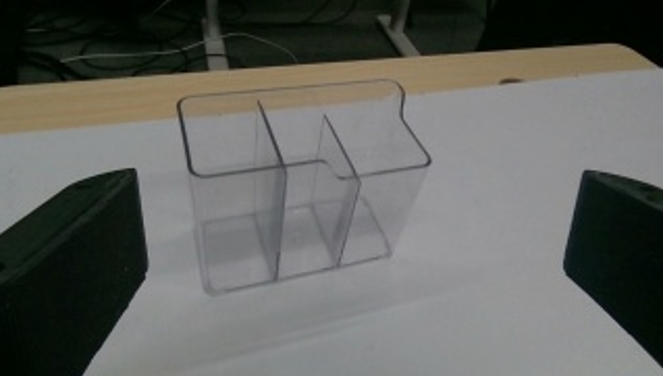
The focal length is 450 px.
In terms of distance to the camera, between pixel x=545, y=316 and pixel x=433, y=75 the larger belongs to pixel x=433, y=75.
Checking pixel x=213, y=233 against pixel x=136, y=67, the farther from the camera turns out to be pixel x=136, y=67.
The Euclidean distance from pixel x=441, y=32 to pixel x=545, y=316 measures 1740 millimeters.
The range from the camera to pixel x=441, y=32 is 1841 millimeters.
